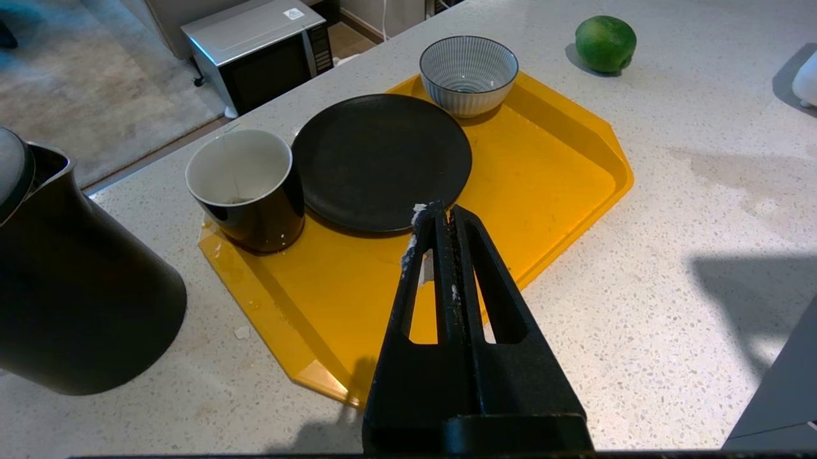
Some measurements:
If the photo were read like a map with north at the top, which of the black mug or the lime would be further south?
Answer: The black mug
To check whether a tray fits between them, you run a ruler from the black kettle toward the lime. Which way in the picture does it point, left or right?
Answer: Right
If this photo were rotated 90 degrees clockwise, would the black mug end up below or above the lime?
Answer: Above
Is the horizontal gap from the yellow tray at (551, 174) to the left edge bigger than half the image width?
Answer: Yes
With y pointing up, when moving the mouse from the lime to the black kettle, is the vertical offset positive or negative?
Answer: Negative
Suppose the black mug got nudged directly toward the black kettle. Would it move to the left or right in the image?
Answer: Left
